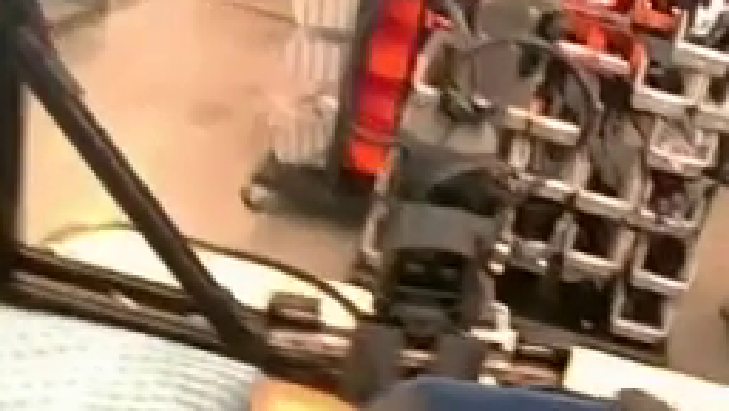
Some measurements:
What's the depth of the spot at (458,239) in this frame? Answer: approximately 52.0 centimeters
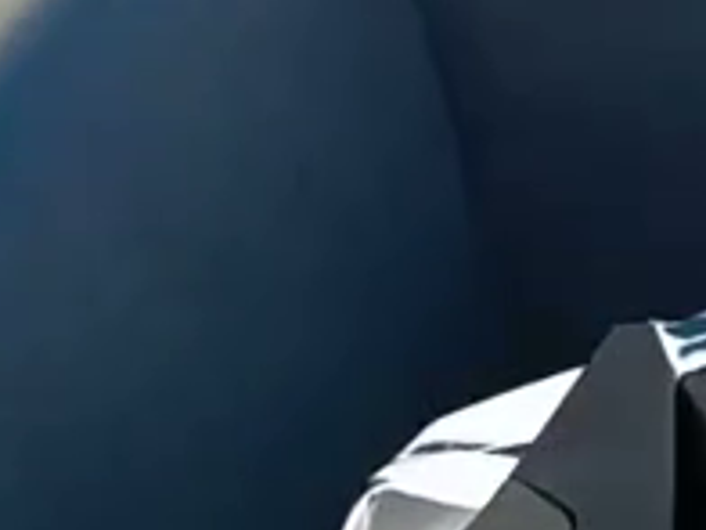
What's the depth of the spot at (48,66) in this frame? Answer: approximately 13.8 centimeters
